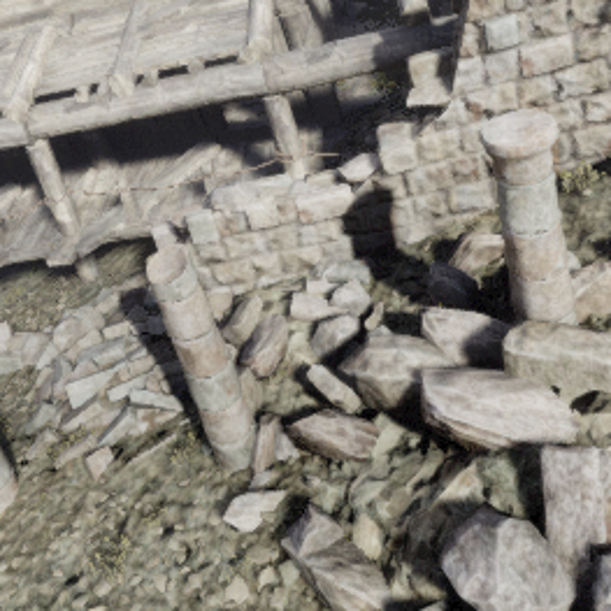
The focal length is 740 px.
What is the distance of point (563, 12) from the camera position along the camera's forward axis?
8440mm

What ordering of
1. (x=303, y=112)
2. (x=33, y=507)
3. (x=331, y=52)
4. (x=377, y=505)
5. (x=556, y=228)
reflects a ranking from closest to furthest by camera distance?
(x=556, y=228) < (x=377, y=505) < (x=33, y=507) < (x=331, y=52) < (x=303, y=112)

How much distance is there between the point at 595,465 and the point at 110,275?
8.91 m

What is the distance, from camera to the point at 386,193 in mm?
9883

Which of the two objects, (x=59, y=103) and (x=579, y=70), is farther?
(x=59, y=103)

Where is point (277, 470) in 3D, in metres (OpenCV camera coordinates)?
(-0.37, 1.74, 8.83)

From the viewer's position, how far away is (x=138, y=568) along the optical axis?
338 inches

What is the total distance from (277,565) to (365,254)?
4104mm

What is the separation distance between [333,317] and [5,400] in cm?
556

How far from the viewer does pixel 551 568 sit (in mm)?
6615

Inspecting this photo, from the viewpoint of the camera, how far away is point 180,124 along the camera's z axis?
14.0 m

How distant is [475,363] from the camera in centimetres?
830

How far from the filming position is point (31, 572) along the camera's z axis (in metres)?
9.00

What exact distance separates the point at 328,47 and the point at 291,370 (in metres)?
4.87

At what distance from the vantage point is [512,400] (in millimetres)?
7422

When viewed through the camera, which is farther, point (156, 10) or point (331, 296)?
point (156, 10)

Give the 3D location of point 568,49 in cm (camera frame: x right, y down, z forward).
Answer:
(295, -295, 865)

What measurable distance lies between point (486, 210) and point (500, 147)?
354 centimetres

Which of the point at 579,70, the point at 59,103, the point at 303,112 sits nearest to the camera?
the point at 579,70

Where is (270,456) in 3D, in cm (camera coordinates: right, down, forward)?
(-45, 161, 889)

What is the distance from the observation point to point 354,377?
848 centimetres

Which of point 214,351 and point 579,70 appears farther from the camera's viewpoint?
point 579,70

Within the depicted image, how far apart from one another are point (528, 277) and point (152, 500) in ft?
16.2
